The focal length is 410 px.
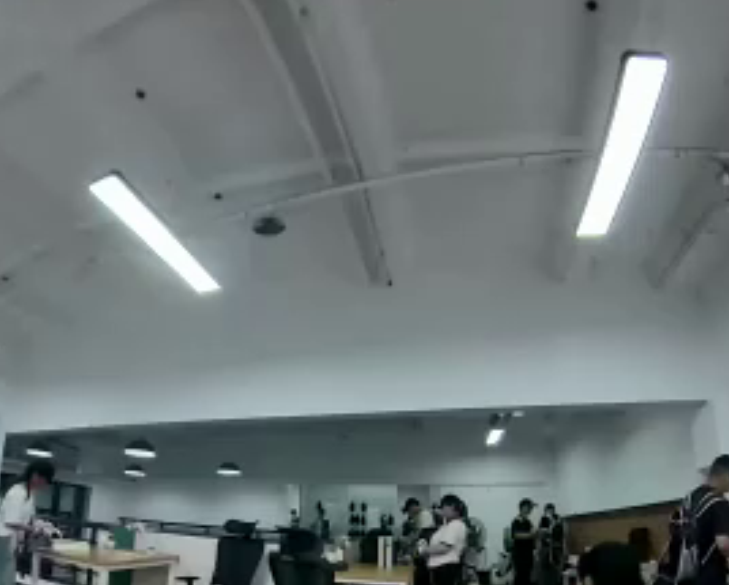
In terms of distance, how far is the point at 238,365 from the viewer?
3787 mm

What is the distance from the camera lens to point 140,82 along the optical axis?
7.679 ft

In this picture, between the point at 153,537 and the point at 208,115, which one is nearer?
the point at 208,115

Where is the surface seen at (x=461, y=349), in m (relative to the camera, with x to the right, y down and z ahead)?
(0.815, 0.452, 3.513)

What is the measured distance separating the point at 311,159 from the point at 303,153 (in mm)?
72

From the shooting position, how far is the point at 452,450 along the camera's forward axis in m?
5.221

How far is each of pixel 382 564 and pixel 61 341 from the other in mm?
4734

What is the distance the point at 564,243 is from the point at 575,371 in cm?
102.1

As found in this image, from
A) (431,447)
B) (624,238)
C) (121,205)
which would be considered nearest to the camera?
(121,205)

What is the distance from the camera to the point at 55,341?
14.479 feet

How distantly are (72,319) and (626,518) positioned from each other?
7156 millimetres

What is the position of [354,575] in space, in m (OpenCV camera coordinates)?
(0.018, 2.316, 2.907)

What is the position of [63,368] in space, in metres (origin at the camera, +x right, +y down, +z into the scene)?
(-3.690, 0.738, 4.199)

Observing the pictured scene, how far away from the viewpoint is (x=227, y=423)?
146.18 inches

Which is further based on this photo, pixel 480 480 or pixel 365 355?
pixel 480 480

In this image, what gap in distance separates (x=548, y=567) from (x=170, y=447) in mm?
5417

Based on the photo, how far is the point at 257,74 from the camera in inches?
95.85

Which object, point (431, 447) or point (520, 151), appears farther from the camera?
point (431, 447)

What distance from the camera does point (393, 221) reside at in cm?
331.8

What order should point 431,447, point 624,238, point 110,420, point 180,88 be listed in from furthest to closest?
point 431,447
point 110,420
point 624,238
point 180,88

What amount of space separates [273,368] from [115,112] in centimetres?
244.1

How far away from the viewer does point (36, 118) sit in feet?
7.701

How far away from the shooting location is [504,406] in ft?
10.569
